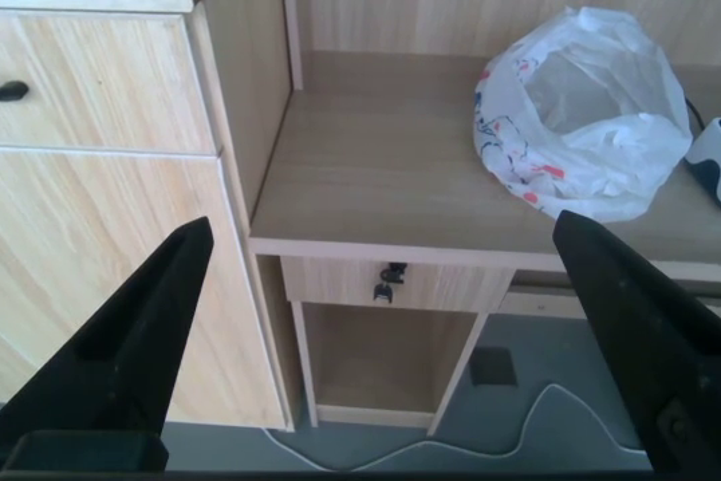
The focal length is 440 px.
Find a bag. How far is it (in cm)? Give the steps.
Position in the image: (582, 113)
Endpoints: (515, 41), (653, 200)
Size in the image = sqrt((653 - 515)^2 + (200 - 41)^2) = 211 px
True size: about 27.4 cm
Depth = focal length * true size / size in the image = 440 * 27.4 / 211 = 57.1 cm
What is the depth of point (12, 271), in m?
0.576
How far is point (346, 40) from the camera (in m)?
0.747
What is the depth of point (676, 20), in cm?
69.2
